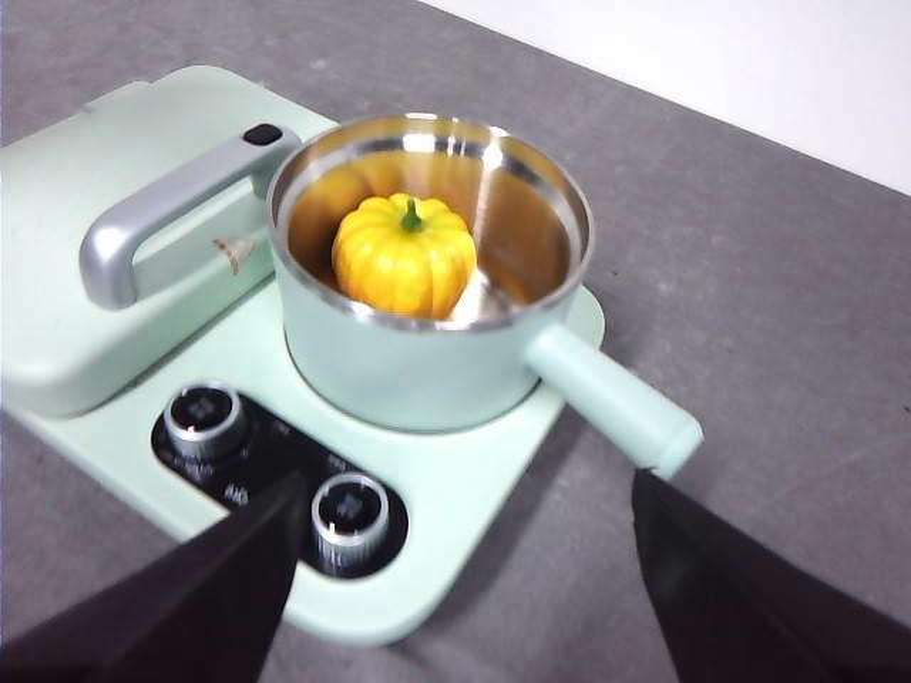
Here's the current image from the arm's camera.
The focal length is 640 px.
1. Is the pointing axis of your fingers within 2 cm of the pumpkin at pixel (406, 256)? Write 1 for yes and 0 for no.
0
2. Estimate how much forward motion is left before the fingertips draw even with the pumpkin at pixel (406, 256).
226 mm
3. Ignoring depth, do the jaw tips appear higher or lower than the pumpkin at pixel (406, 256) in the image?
lower
